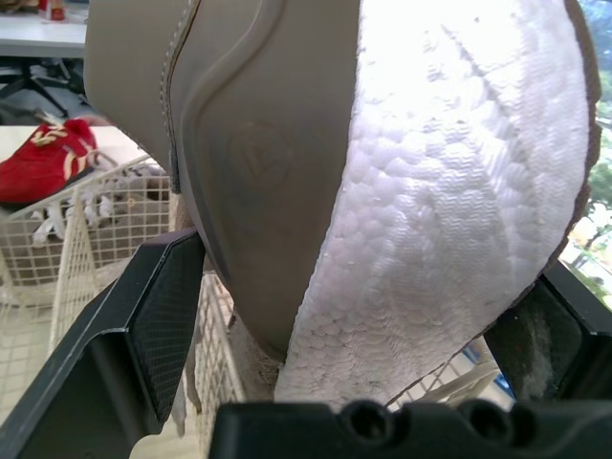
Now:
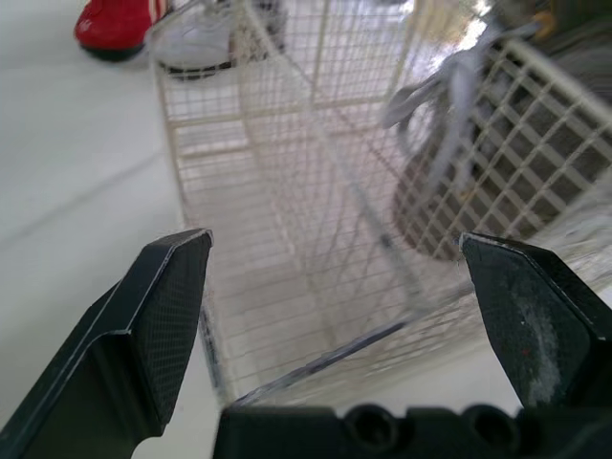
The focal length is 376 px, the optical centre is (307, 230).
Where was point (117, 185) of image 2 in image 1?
out of view
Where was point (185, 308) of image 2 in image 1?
on the gripper
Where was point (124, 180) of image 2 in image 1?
out of view
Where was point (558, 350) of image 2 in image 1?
on the gripper
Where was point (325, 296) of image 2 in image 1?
out of view
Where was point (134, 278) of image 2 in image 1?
on the gripper
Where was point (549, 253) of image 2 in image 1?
on the gripper
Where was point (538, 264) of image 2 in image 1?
on the gripper
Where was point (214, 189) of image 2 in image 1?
hidden
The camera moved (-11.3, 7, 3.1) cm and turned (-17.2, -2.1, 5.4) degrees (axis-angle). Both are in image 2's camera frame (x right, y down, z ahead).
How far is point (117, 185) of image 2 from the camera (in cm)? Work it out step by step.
In image 1: out of view, so can't triangulate
Depth ≈ 29.8 cm
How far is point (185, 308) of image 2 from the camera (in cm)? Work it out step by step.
In image 1: it moves with the camera, so can't triangulate
Depth ≈ 8.0 cm
